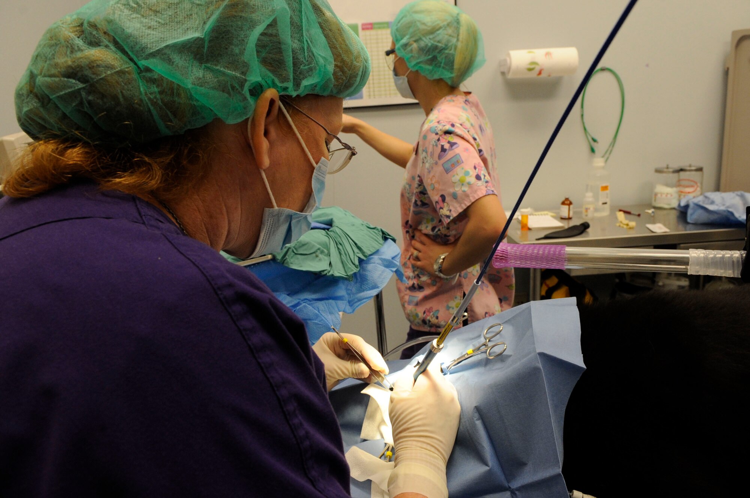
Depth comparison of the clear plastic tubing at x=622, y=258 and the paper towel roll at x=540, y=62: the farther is the paper towel roll.
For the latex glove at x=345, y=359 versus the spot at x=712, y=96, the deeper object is the spot at x=712, y=96.
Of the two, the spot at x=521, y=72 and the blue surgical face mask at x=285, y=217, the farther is the spot at x=521, y=72.
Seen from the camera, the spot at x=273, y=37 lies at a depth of 29.5 in.
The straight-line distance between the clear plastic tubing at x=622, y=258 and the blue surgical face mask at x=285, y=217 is 17.7 in.
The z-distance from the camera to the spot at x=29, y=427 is 22.4 in.
